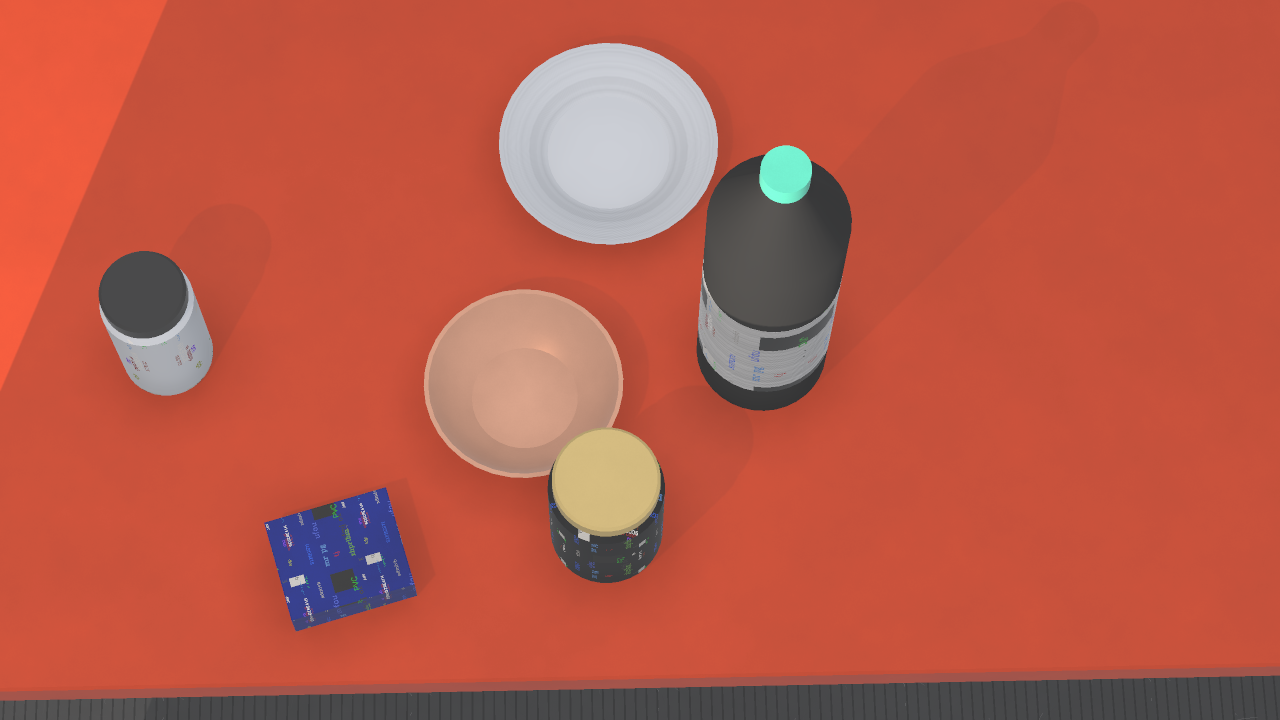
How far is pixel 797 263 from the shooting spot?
70.36 inches

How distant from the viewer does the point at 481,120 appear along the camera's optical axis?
2.087 metres

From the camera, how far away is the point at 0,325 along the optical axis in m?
2.034

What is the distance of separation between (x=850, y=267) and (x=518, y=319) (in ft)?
0.759

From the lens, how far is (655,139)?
2.079 metres

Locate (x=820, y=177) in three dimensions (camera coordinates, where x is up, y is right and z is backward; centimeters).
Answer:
(10.9, 10.8, -179.0)

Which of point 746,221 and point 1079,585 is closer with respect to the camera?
point 746,221

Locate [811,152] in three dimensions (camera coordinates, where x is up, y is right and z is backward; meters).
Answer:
(0.144, 0.119, -2.081)

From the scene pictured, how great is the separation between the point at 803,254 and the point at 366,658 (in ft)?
1.366

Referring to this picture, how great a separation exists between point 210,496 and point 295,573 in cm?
9.2

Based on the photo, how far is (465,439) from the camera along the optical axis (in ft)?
6.533

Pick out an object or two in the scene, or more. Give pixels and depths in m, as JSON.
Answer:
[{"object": "jar", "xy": [606, 505], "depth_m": 1.871}, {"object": "bottle", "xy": [771, 278], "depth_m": 1.794}]

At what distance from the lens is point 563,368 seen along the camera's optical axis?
6.636 ft

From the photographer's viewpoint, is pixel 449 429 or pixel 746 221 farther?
pixel 449 429

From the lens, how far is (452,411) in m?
2.000

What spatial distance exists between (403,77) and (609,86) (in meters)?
0.145

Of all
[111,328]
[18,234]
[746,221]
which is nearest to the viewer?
[746,221]

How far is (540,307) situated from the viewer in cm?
201.4
